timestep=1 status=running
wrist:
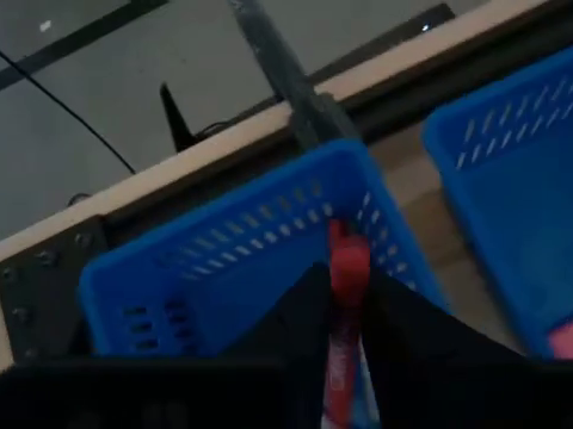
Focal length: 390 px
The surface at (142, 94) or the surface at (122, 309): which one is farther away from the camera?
The surface at (142, 94)
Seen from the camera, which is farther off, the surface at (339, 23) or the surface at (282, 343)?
The surface at (339, 23)
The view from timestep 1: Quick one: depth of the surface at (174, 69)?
~123.2 cm
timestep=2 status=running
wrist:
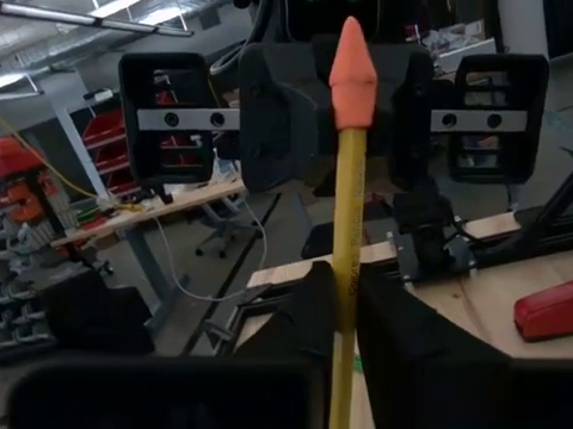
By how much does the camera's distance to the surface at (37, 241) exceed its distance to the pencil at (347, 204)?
~233.9 cm
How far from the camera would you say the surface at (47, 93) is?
~457.6 cm
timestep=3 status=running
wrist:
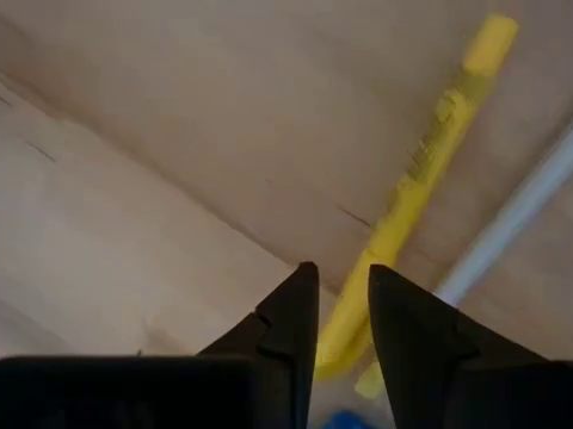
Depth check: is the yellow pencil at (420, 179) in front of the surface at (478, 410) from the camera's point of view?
No
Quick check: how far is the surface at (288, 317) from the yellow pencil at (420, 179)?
~6.7 cm
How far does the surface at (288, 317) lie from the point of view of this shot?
~7.2 cm
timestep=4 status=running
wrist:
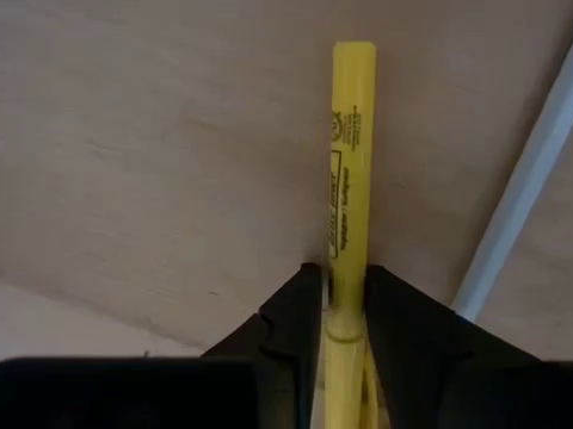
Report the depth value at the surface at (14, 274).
~11.7 cm
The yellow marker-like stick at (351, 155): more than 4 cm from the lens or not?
Yes
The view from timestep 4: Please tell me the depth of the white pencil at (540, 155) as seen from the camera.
~7.7 cm
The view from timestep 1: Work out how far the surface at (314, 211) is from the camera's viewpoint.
~16.2 cm
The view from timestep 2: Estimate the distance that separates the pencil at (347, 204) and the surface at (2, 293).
~312.0 cm
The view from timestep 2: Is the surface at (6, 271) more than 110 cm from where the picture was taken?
Yes
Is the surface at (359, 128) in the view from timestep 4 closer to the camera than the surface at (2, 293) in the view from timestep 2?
Yes
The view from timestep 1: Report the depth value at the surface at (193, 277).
~18.0 cm
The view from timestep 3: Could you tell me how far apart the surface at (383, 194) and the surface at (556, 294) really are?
~6.8 cm
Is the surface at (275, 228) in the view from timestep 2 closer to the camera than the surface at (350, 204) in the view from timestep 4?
No
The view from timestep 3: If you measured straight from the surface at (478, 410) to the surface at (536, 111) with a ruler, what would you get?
~9.1 cm
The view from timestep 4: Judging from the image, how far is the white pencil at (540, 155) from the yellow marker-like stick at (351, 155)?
~4.0 cm
